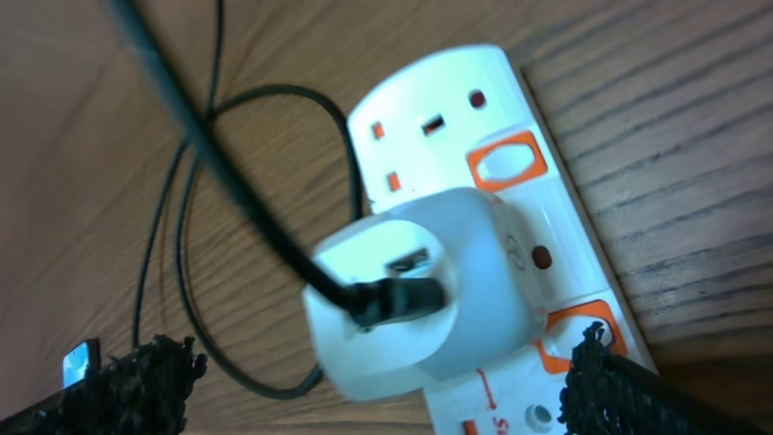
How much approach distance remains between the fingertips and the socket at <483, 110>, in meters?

0.059 m in the pointing direction.

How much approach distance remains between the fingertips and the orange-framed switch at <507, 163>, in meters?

0.047 m in the pointing direction.

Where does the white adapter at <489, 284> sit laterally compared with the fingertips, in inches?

I'd say 1.0 in to the right.

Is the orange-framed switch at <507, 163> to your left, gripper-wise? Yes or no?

no

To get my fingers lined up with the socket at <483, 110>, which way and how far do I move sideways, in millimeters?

Maybe 33 mm to the right.

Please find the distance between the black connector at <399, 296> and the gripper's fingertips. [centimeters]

Approximately 2.5 cm.

